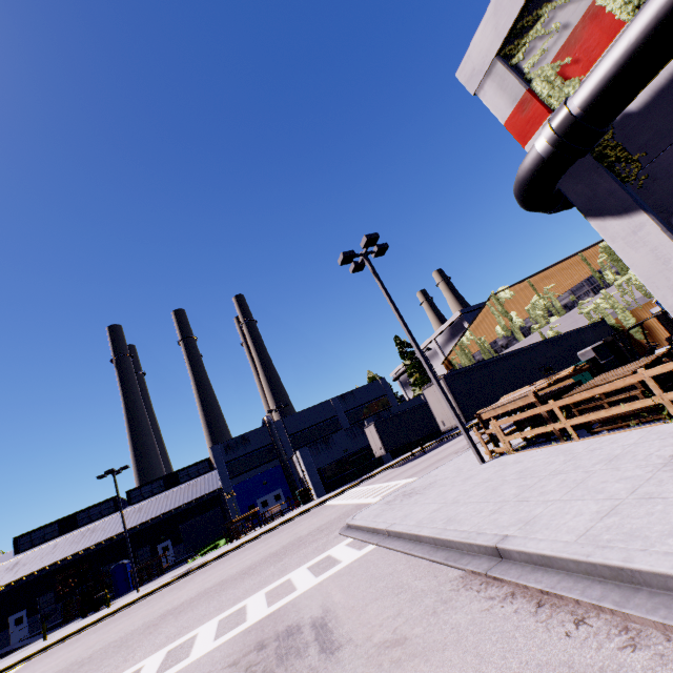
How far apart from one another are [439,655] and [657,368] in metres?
7.03

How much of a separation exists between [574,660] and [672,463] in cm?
395

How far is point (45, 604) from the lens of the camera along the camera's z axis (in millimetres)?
36156

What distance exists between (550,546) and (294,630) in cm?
521

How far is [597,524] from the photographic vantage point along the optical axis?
464 cm

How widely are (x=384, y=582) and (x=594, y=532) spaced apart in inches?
166

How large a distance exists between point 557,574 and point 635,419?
5920 mm

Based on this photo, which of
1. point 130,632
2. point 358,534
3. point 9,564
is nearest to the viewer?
point 358,534

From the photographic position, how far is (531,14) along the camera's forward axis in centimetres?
841

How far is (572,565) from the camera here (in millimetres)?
4191

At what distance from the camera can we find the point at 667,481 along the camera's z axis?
16.0 feet

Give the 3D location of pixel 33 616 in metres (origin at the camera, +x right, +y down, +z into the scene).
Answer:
(-31.95, 29.51, 35.44)

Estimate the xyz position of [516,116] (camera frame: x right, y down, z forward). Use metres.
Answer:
(4.94, -6.03, 9.21)

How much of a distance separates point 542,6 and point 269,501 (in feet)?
141

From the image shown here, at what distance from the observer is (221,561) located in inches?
926

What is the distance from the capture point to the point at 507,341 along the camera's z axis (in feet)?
109

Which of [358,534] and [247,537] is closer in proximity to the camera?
[358,534]

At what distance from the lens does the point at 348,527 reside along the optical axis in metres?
13.4

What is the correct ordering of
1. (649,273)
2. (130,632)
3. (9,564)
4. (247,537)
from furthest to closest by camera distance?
(9,564)
(247,537)
(130,632)
(649,273)

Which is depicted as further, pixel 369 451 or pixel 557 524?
pixel 369 451

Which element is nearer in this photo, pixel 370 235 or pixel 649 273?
pixel 649 273

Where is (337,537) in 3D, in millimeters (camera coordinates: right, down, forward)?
(20, 7826, 13078)

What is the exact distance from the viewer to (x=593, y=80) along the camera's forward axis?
6.73 meters
